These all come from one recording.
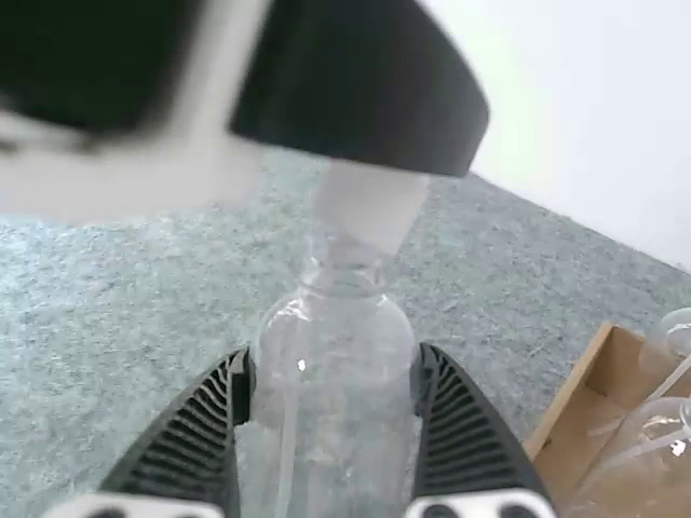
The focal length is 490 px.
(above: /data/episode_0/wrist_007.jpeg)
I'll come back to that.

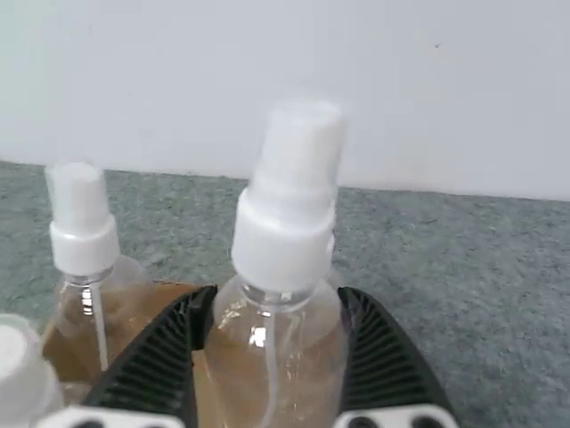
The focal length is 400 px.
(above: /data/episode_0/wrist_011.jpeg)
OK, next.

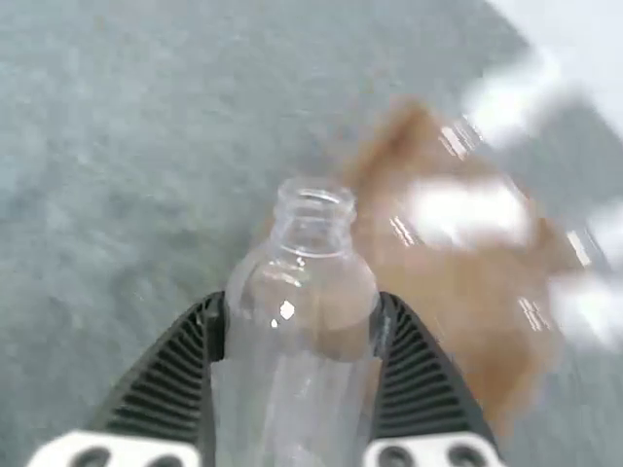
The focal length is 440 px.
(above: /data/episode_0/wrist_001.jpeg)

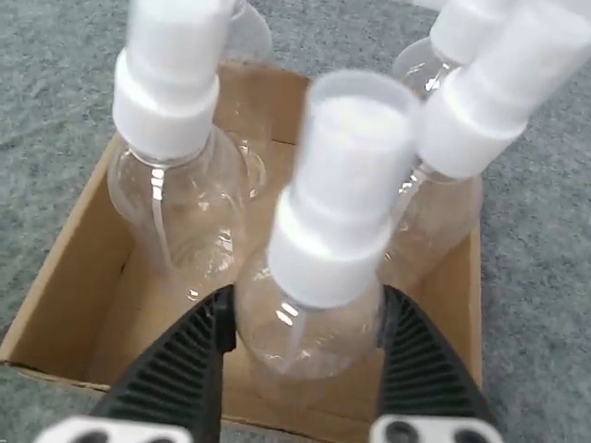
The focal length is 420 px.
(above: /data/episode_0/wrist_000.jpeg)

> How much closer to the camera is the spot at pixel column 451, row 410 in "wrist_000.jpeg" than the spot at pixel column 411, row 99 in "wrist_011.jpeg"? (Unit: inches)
8.6 inches
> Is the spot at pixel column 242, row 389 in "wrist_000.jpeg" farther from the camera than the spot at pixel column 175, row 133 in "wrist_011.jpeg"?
no
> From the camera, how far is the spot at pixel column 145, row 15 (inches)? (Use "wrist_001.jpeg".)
11.9 inches
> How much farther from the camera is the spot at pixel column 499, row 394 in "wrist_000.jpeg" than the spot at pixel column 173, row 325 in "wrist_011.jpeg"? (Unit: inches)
3.0 inches
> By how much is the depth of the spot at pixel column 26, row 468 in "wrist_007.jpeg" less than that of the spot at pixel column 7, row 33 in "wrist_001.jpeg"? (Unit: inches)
1.9 inches
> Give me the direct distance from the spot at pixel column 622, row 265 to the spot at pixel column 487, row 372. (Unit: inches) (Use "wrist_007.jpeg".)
6.3 inches
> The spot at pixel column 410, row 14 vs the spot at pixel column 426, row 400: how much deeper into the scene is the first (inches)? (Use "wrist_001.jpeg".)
10.7 inches
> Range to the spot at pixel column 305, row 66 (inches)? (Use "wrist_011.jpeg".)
11.4 inches
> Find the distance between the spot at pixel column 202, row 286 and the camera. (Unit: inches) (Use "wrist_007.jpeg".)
12.7 inches
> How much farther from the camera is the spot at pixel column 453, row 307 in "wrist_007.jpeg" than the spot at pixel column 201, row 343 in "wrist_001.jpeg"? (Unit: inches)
8.5 inches
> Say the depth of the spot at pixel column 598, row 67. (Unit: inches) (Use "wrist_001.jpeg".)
13.6 inches
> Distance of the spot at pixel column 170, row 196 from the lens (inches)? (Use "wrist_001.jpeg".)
10.7 inches
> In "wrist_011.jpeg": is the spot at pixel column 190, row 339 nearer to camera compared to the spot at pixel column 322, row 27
yes
